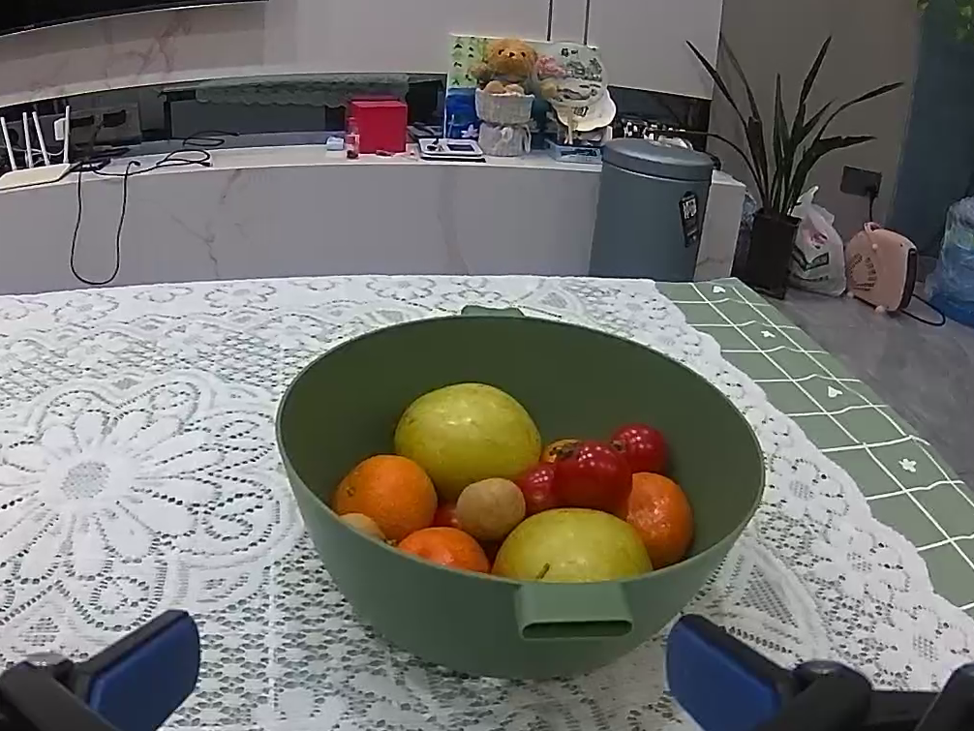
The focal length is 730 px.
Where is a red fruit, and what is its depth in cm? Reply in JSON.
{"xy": [593, 478], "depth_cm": 28.7}
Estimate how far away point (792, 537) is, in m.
0.353
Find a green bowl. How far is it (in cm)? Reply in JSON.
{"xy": [583, 382], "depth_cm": 36.5}
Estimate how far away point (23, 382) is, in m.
0.465
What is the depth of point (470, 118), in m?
1.715
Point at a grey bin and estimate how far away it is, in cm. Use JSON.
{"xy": [653, 190], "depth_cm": 141.4}
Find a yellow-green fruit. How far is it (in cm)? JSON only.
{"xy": [465, 435], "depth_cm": 32.5}
